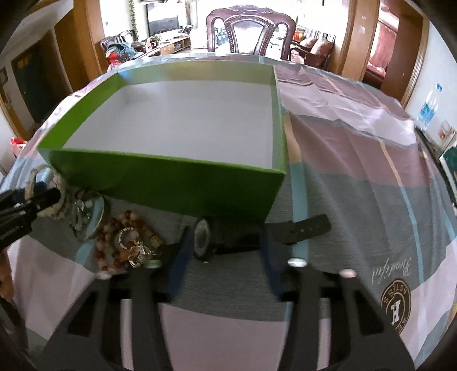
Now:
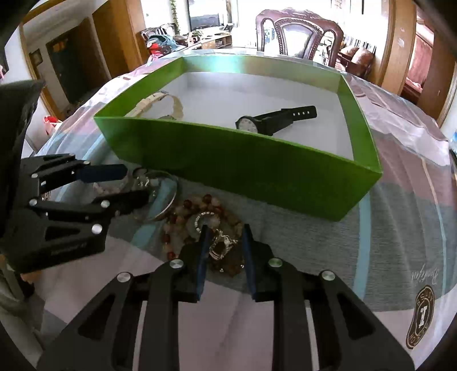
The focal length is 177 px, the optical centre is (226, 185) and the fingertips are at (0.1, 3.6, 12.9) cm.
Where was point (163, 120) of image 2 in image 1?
[91, 150]
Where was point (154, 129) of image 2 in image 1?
[85, 157]
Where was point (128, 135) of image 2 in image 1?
[65, 162]
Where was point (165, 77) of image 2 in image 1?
[102, 95]
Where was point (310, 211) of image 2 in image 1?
[229, 218]
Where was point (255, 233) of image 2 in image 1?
[170, 244]
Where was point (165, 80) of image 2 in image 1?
[102, 98]
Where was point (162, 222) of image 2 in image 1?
[95, 240]
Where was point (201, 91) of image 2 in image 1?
[138, 104]
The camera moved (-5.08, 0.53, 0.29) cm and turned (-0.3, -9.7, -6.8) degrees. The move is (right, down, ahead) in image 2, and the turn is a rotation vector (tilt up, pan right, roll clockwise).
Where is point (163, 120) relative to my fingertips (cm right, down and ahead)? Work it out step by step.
Match in image 1: (91, 150)
Lens distortion: too large to triangulate
Depth by eye ~ 11.6 cm
Right of the camera ~ -4.5 cm
Down from the camera ~ -4.7 cm
Offset = (right, down, depth) - fingertips = (-4.5, -4.7, 11.6) - (0.1, 3.6, 12.9) = (-4.6, -8.3, -1.3) cm
Between the fingers? no
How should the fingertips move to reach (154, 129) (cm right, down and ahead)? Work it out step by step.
Match in image 1: (85, 157)
Lens distortion: too large to triangulate
Depth by eye ~ 12.7 cm
Right of the camera ~ -5.7 cm
Down from the camera ~ -4.5 cm
Offset = (right, down, depth) - fingertips = (-5.7, -4.5, 12.7) - (0.1, 3.6, 12.9) = (-5.8, -8.1, -0.2) cm
Between the fingers? no
